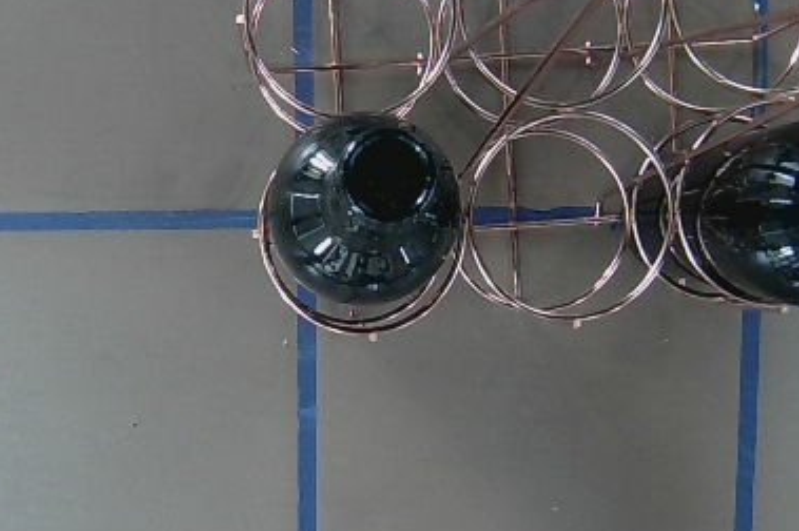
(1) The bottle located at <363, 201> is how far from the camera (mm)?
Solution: 261 mm
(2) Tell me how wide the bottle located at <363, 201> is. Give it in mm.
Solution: 72 mm
